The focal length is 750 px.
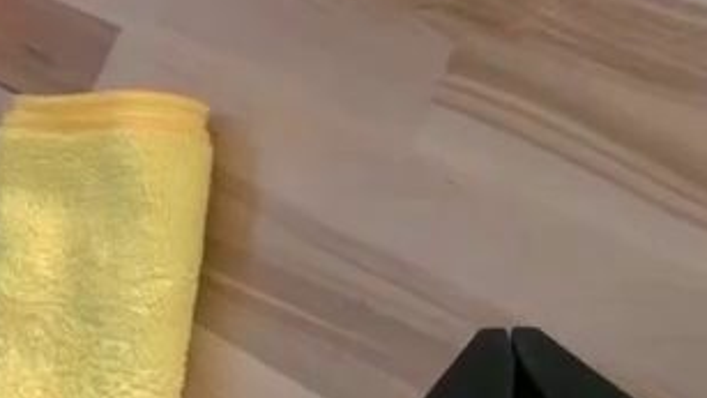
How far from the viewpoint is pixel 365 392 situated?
0.799 ft

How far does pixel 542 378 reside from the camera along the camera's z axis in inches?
3.31

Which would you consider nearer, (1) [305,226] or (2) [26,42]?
(1) [305,226]

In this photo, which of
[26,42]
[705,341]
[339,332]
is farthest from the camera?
[26,42]

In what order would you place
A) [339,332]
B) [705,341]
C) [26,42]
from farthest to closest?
[26,42]
[339,332]
[705,341]

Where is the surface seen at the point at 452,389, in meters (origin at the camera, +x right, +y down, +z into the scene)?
(0.011, 0.021, 0.081)

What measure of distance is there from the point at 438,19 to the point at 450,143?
0.045 metres

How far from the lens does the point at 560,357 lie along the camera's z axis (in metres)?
0.090

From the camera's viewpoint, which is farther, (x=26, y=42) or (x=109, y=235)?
(x=26, y=42)

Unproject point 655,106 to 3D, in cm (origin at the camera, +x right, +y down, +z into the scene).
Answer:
(9.3, -2.8, 22.2)

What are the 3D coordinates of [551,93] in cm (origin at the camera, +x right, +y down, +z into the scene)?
(6.4, -3.4, 23.6)

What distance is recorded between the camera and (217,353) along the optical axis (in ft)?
0.881

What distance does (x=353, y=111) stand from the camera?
264mm

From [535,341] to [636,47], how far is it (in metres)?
0.159

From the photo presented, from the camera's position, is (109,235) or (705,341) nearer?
(705,341)

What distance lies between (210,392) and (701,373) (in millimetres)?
164

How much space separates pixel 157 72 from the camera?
0.993 feet

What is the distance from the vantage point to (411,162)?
0.826 ft

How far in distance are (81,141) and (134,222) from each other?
0.115ft

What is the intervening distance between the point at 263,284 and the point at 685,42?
6.34 inches

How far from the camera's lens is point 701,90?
0.217 meters

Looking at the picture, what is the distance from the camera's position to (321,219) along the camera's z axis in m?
0.262

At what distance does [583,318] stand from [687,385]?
3.5 centimetres
